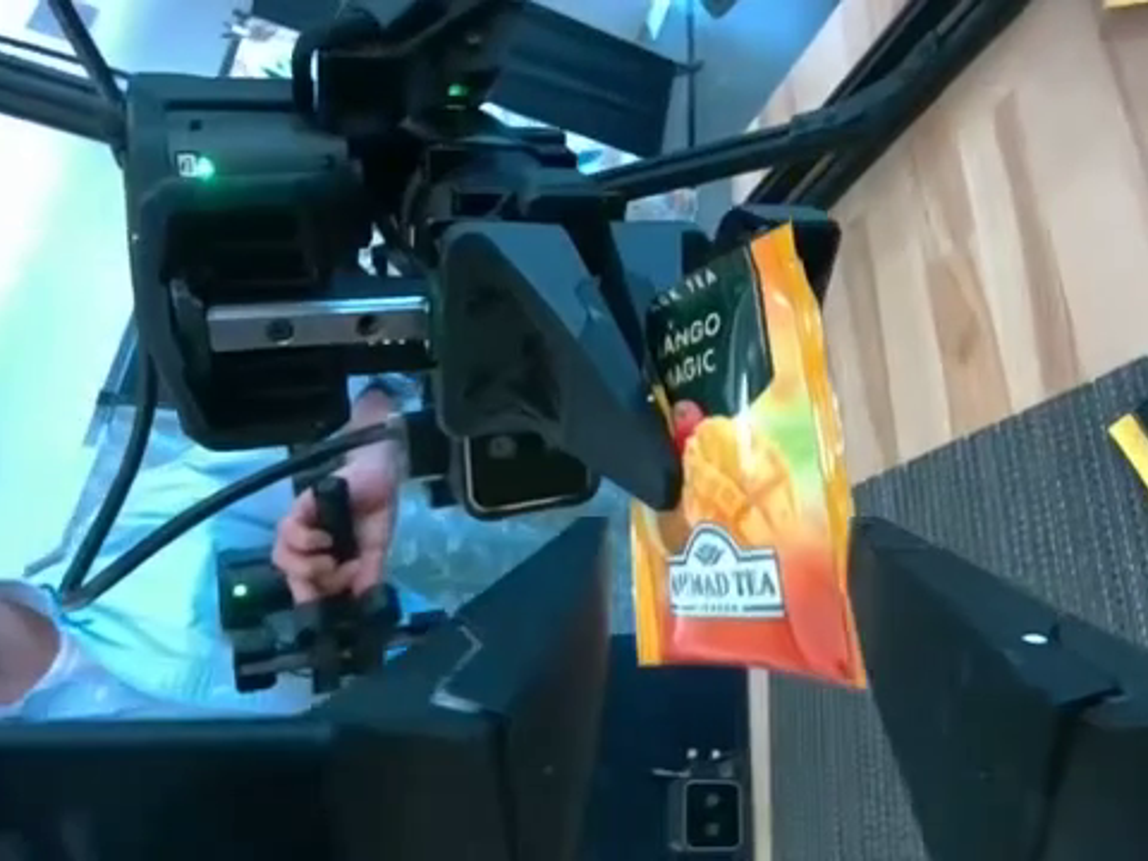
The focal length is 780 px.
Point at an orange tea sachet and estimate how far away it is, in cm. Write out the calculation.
Position in the image: (747, 455)
Opposite edges: (722, 253), (751, 666)
Span in pixels = √((751 − 722)² + (666 − 253)²) = 414 px
Actual span ≈ 7.8 cm
Depth = focal length × actual span ÷ span in pixels = 780 × 7.8 ÷ 414 = 14.7 cm
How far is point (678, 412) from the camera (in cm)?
15.9
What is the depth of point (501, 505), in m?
0.249
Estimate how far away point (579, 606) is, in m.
0.080
